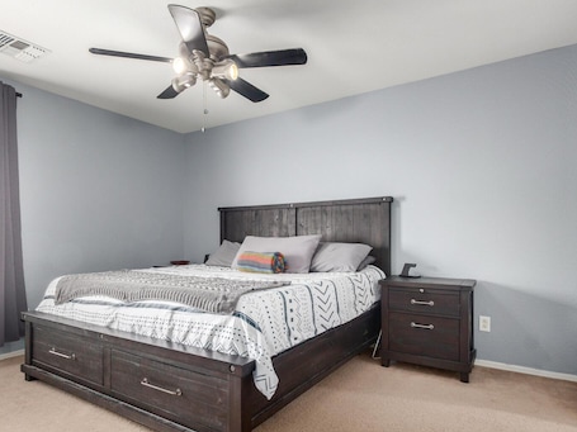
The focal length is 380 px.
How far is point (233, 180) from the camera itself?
473 centimetres

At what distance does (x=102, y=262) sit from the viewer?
404 centimetres

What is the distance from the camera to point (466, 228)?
3.37 metres

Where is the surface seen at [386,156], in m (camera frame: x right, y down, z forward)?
(0.92, -0.56, 3.77)

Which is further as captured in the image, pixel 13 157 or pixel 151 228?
pixel 151 228

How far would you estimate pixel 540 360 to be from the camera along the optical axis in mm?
3028

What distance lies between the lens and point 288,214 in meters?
4.26

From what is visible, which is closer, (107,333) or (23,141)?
(107,333)

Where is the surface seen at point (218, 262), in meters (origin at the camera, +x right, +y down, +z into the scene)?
(-0.78, 0.52, 4.15)

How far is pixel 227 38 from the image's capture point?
2787mm

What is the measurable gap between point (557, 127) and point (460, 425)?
2294 millimetres

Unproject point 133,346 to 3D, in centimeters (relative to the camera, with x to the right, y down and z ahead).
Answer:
(-87, 74, 206)

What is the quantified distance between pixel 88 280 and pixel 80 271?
1476mm

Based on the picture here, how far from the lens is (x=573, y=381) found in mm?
2891

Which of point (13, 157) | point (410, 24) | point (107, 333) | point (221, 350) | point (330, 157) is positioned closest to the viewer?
point (221, 350)

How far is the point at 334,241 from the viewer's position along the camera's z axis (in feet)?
13.0

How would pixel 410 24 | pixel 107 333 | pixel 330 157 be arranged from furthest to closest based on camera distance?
pixel 330 157
pixel 410 24
pixel 107 333

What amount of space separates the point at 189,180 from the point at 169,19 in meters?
2.77

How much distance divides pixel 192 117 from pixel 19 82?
5.63 feet

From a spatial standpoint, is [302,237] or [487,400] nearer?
[487,400]

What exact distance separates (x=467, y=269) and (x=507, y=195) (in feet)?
2.20

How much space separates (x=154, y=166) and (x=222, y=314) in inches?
132

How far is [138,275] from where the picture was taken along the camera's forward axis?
2.92 metres
